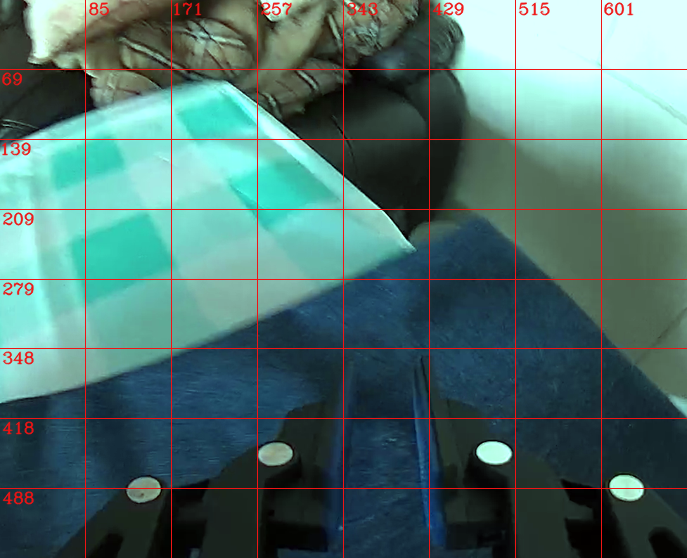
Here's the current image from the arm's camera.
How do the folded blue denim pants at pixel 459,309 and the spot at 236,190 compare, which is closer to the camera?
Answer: folded blue denim pants at pixel 459,309
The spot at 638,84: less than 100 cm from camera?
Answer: yes
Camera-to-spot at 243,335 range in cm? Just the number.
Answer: 14.6
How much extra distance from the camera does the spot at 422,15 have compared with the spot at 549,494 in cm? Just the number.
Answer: 64.5
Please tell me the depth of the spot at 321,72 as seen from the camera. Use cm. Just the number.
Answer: 62.4
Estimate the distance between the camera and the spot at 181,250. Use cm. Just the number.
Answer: 21.7
